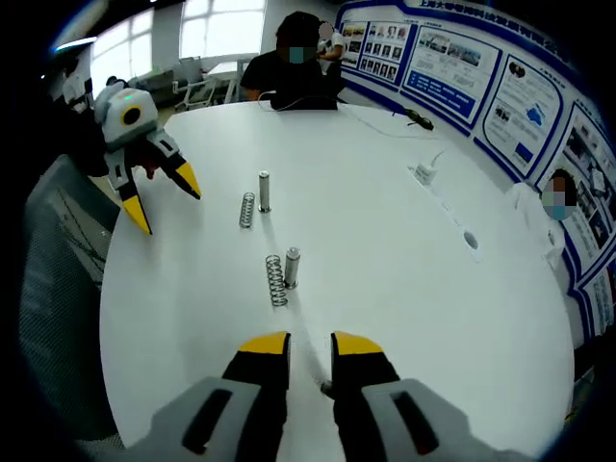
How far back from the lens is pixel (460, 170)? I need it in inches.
I'd estimate 20 in.
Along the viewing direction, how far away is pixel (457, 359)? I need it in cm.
Looks like 17 cm.
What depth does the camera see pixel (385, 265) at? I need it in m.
Around 0.24 m.
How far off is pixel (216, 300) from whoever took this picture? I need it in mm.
Roughly 181 mm from the viewpoint.
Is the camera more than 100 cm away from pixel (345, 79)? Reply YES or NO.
YES
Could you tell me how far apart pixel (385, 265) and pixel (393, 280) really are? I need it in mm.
I get 22 mm.
